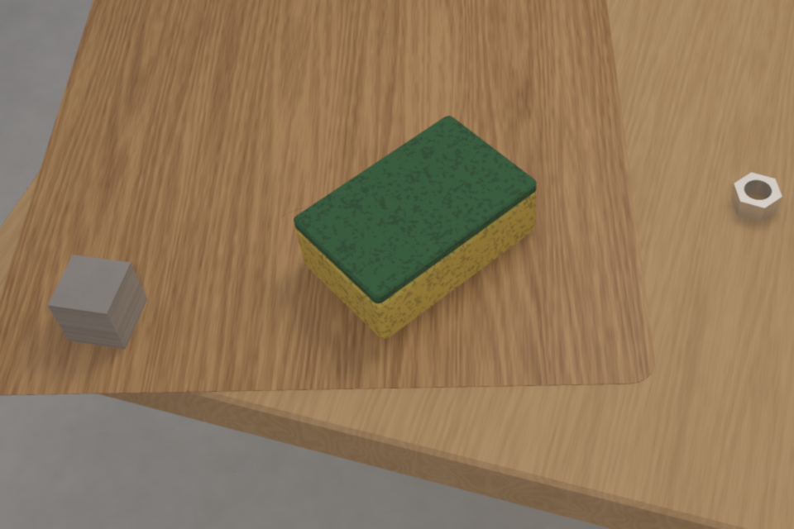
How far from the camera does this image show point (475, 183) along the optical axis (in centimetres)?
48.4

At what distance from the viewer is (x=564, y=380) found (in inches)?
18.00

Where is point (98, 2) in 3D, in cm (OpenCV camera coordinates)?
(-17.8, -15.7, 64.2)

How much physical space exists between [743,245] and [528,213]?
100mm

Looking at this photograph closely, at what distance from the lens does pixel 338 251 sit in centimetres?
46.7

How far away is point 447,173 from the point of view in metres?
0.489

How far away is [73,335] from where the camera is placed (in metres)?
0.488

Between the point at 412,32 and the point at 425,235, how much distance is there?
0.584 ft

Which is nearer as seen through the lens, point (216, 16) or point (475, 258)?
point (475, 258)

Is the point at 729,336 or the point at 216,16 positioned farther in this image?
the point at 216,16

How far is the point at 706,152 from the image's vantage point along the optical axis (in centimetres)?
52.9

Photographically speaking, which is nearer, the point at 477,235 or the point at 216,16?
the point at 477,235

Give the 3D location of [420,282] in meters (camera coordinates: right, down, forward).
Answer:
(0.010, 0.008, 0.465)

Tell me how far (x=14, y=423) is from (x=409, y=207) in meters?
0.944

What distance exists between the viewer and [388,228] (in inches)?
18.60

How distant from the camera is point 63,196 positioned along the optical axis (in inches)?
21.58

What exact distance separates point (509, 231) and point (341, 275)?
0.266 ft
